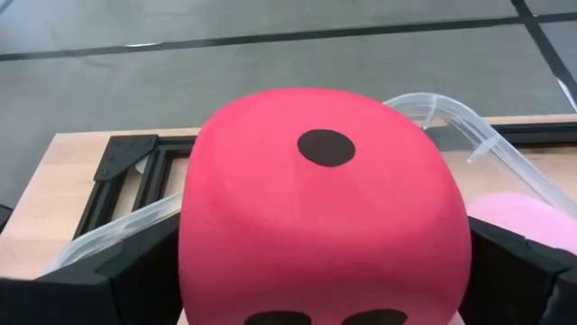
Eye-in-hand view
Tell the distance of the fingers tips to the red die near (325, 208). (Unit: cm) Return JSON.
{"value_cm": 3.8}
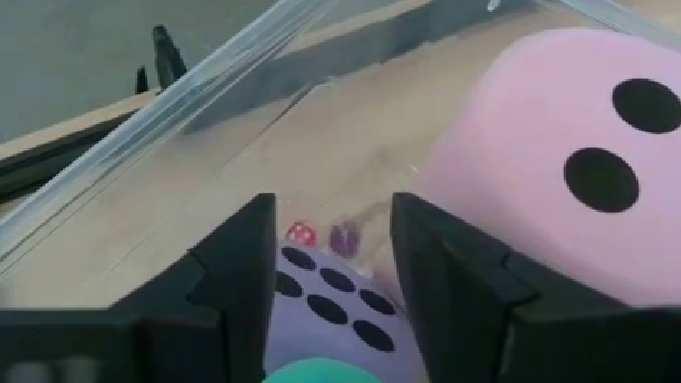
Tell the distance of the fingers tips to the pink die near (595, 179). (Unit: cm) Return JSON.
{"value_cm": 6.3}
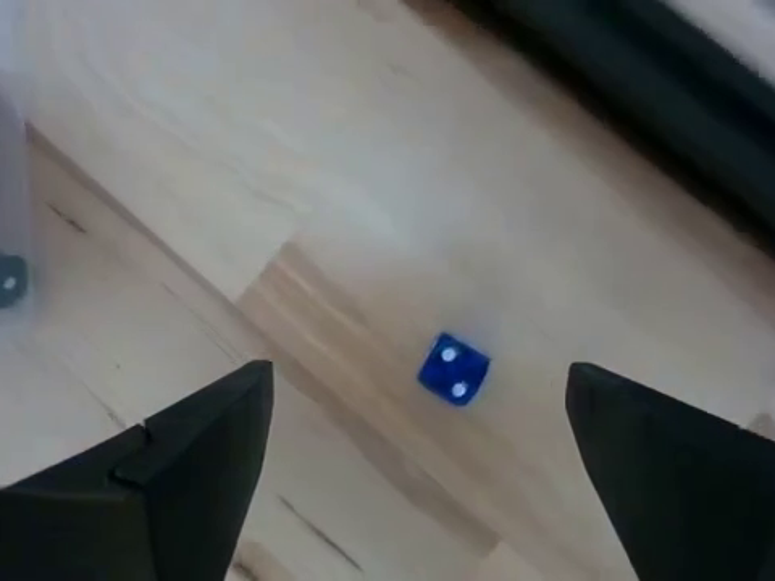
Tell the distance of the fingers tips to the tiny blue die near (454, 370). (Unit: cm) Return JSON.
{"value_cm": 1.5}
